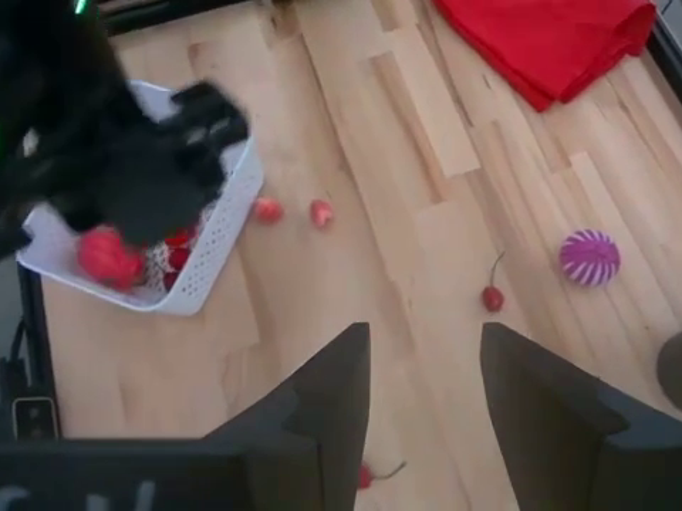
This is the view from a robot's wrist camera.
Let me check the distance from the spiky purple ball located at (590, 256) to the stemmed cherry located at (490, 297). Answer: approx. 100 mm
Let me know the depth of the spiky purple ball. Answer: approx. 432 mm
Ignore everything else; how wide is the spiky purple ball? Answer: approx. 55 mm
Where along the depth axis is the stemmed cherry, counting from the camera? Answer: approx. 451 mm
